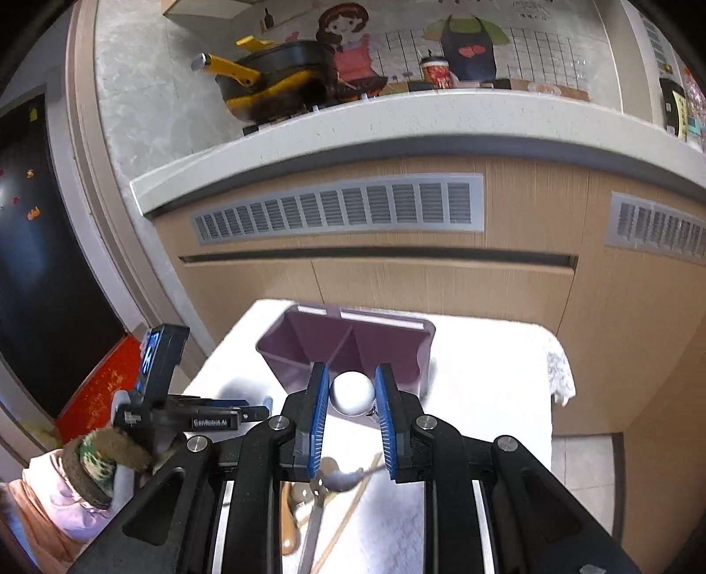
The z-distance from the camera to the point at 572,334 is 0.345 m.
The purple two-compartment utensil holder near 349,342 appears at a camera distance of 0.303 m.
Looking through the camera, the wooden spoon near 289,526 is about 0.197 m away.
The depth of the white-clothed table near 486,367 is 0.323 m.
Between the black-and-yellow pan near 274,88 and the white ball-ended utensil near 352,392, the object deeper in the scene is the black-and-yellow pan.
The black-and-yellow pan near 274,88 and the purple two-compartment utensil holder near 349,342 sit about 0.544 m from each other.
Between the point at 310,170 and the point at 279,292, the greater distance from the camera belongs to the point at 279,292.
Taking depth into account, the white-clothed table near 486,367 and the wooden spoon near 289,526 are 0.305 m apart.
